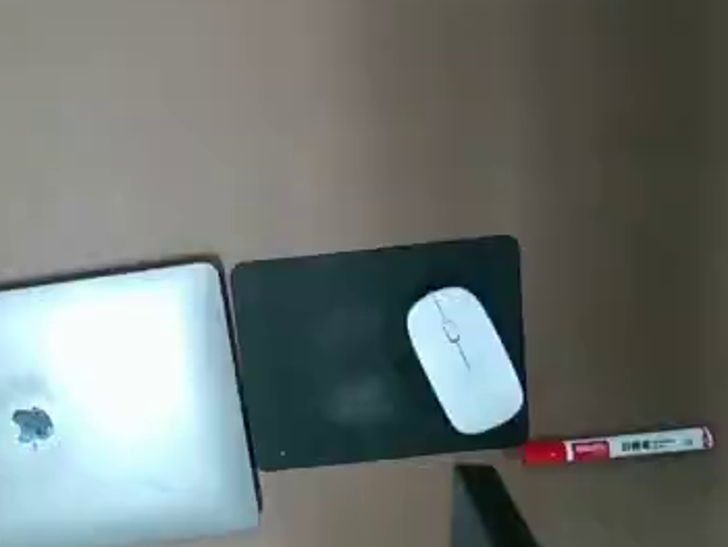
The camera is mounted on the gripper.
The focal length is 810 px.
Q: In Hebrew reading order, which of the white rounded mouse or the flat silver-grey laptop would be read last?
A: the flat silver-grey laptop
Q: If the flat silver-grey laptop tows the white rounded mouse behind it, which way is the pair heading in the image, right or left?
A: left
